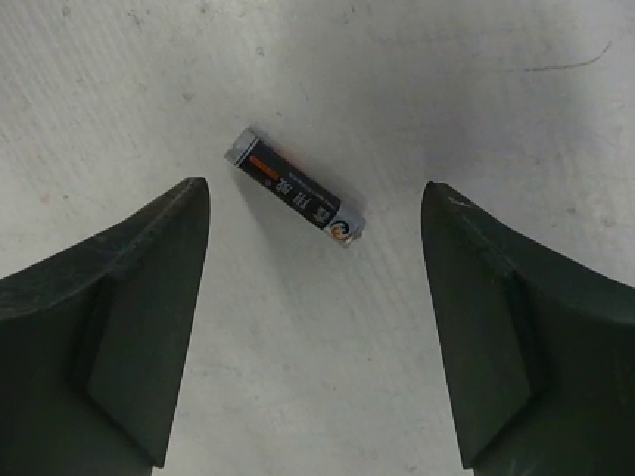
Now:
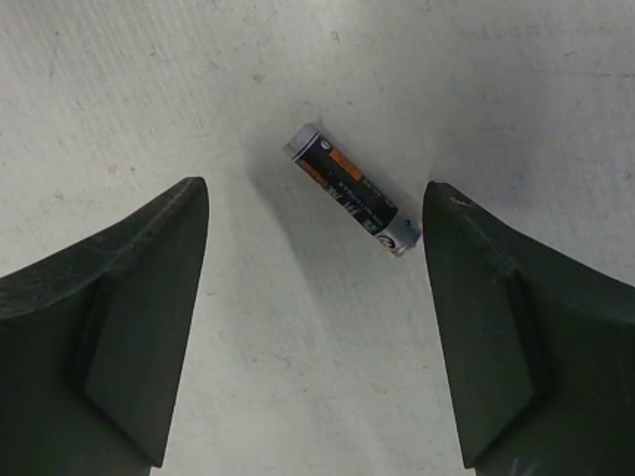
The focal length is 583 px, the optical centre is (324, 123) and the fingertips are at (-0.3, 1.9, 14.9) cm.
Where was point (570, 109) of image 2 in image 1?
[481, 104]
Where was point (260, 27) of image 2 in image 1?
[186, 47]
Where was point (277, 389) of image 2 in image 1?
[230, 399]
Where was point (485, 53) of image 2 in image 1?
[401, 58]
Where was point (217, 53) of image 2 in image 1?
[145, 75]
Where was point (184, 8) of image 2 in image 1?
[109, 33]
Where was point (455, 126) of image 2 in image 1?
[379, 127]
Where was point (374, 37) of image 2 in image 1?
[298, 50]
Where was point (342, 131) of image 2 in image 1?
[273, 140]
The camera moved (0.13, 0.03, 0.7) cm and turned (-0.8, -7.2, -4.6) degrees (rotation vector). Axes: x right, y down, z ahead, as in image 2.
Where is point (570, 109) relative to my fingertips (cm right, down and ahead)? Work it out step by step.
Match in image 1: (481, 104)
Lens distortion: small
With the camera's turn undone = (481, 104) rotated by (0.8, 7.2, 4.6) degrees = (564, 111)
Parallax in x = 564 - 570 = -6 px, too small to triangulate
Estimated depth ≈ 13.3 cm
Right of the camera = (x - centre x) · depth / focal length = (570 - 324) · 13.3 / 583 = 5.6 cm
Down from the camera = (y - centre y) · depth / focal length = (109 - 123) · 13.3 / 583 = -0.3 cm
From the fingertips = (right, down, depth) - fingertips = (5.6, -0.3, 13.3) - (-0.3, 1.9, 14.9) = (5.9, -2.2, -1.6) cm
Between the fingers? no
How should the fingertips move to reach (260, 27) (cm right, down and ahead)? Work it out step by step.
Match in image 1: (186, 47)
Lens distortion: small
With the camera's turn undone = (186, 47) rotated by (0.8, 7.2, 4.6) degrees = (268, 33)
Parallax in x = 268 - 260 = 8 px, too small to triangulate
Estimated depth ≈ 15.0 cm
Right of the camera = (x - centre x) · depth / focal length = (260 - 324) · 15.0 / 583 = -1.6 cm
Down from the camera = (y - centre y) · depth / focal length = (27 - 123) · 15.0 / 583 = -2.5 cm
From the fingertips = (right, down, depth) - fingertips = (-1.6, -2.5, 15.0) - (-0.3, 1.9, 14.9) = (-1.3, -4.4, 0.1) cm
Between the fingers? no
